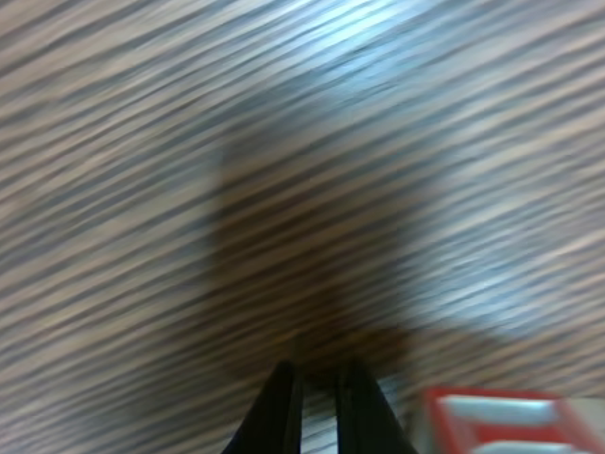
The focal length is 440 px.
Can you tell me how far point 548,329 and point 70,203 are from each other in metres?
0.104

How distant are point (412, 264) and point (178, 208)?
49mm

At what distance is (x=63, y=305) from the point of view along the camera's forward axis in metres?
0.096

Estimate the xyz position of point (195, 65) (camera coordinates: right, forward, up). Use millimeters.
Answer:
(-21, 86, 31)

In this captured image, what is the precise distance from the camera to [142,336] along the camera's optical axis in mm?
97

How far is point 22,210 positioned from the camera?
3.65 inches

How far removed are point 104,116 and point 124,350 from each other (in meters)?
0.050

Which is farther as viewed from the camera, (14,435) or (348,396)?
(14,435)

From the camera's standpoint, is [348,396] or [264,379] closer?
[348,396]

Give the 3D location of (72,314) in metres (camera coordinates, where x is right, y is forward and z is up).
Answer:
(-0.050, 0.097, -0.019)

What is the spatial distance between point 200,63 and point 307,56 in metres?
0.021

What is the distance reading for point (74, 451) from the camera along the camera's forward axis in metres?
0.103

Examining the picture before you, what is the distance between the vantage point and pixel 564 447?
0.078m

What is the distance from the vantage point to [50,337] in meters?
0.098

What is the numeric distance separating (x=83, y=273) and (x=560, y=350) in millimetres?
103

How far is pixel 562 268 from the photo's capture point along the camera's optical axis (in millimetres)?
90

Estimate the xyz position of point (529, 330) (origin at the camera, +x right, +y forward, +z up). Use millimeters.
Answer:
(48, 93, -22)

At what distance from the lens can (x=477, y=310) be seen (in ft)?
0.303

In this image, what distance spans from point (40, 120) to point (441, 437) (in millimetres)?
99

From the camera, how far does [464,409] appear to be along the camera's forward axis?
88mm
